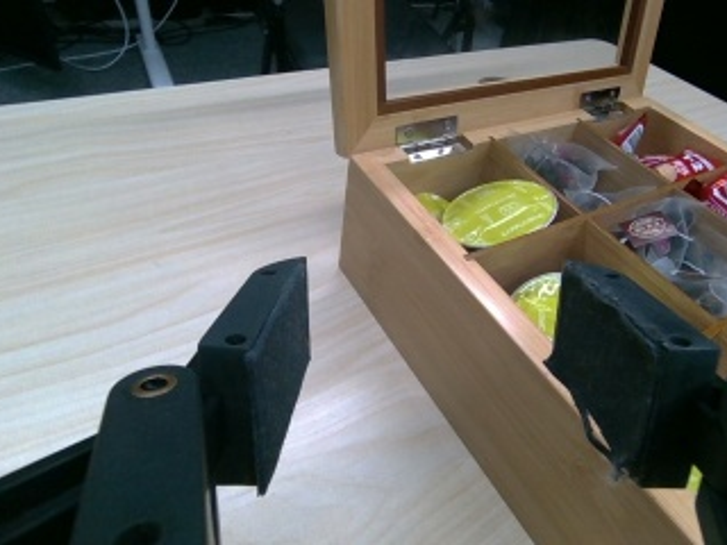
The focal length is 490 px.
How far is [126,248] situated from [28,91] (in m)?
1.68

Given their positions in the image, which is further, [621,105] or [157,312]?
[621,105]

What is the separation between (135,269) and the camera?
27.0 centimetres

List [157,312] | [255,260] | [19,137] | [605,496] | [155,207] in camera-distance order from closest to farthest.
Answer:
[605,496]
[157,312]
[255,260]
[155,207]
[19,137]

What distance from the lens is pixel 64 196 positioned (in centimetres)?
30.6

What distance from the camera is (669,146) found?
0.30m

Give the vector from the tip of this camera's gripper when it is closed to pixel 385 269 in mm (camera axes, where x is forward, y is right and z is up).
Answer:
(122, -6, 9)

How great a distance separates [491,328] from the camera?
173mm

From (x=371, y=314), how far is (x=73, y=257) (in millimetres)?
162

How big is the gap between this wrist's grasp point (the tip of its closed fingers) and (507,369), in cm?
7.3

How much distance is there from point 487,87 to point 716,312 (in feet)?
0.51

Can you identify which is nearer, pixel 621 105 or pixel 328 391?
pixel 328 391

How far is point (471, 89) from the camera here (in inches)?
10.14

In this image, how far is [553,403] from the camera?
0.509ft

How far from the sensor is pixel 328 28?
21.8cm

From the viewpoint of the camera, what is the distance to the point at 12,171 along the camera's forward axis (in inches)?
12.52

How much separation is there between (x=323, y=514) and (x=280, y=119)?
0.30 meters

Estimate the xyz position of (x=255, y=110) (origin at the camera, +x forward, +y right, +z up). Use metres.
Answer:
(0.402, -0.086, 0.131)

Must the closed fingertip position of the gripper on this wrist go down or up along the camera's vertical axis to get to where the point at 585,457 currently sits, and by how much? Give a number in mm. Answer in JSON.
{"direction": "down", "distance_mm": 50}

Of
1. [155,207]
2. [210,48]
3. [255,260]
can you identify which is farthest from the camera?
[210,48]

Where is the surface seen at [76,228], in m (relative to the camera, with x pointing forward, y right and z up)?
(0.287, -0.162, 0.025)

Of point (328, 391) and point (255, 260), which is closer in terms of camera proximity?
point (328, 391)

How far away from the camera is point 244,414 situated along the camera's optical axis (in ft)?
0.24

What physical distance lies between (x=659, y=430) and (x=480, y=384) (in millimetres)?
121

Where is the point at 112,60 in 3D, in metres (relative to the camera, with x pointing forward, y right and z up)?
(1.801, -0.891, 0.757)

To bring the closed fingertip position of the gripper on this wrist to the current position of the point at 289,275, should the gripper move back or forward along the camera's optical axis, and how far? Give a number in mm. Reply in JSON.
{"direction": "back", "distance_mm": 18}

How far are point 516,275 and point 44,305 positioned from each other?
0.739 feet
